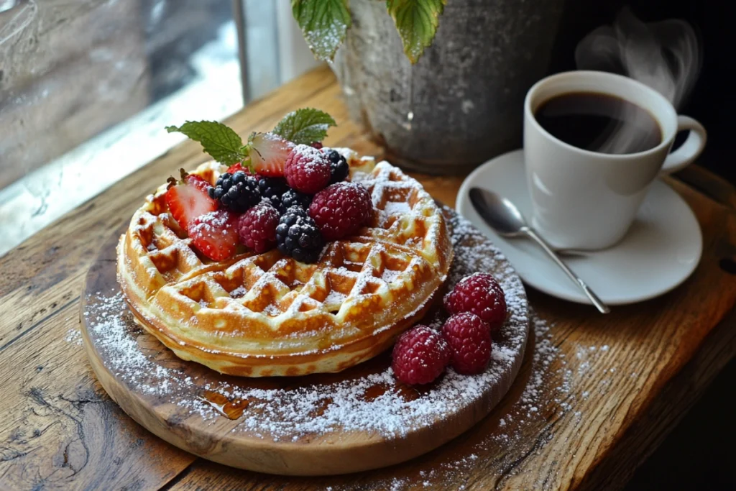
Could you tell me the width of the raspberry at (479, 299), in centimeters?
Answer:
2.9 cm
Before the grasp: does the white coffee cup fit within a 6 cm grip aperture?
Answer:
No
Actual length of the white saucer, please. I need it in centimeters.
Answer:
14.7 cm
Distance, the metal spoon at (520, 227) to the white coffee cup at (596, 177), in centimeters?
Answer:
6.4 cm
How far does the metal spoon lie from the point of view of this shot, in centimeters?
Answer:
64.9 cm
